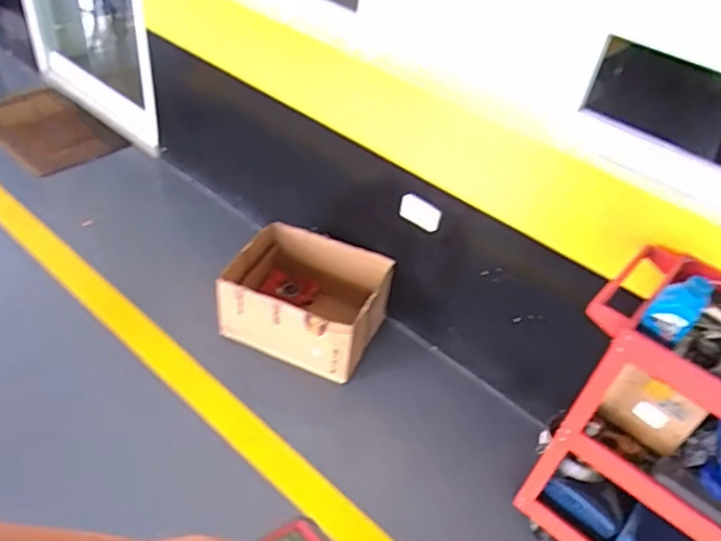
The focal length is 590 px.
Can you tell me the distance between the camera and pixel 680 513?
1230 mm

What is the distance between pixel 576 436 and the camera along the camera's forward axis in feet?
4.126

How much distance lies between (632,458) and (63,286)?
1847mm

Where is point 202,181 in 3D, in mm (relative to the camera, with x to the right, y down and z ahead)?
(-681, -381, 2524)

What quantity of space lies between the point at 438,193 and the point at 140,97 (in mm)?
1616

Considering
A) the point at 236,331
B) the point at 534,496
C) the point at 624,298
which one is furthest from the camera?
the point at 236,331

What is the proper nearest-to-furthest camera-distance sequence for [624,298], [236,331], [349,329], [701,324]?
[701,324]
[624,298]
[349,329]
[236,331]

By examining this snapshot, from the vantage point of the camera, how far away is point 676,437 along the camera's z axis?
4.039 feet

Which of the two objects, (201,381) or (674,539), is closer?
(674,539)

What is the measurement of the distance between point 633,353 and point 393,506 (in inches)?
35.07

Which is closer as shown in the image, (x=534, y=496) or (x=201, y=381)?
(x=534, y=496)

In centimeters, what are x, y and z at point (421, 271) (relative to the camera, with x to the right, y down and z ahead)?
(19.0, 0.4, 183.0)

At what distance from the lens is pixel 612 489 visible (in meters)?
1.376

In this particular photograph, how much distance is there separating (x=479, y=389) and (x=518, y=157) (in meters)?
0.733

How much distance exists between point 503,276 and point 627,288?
0.481 metres

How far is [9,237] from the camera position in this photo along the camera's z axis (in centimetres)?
213.6

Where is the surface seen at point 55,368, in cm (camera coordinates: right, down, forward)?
(-106.8, 34.2, 205.2)

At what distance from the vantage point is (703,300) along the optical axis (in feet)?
3.413

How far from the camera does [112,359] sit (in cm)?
205.6

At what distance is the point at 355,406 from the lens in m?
1.892

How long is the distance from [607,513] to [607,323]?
21.61 inches

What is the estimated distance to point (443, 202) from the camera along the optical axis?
169.6cm

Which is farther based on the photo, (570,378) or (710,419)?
(570,378)
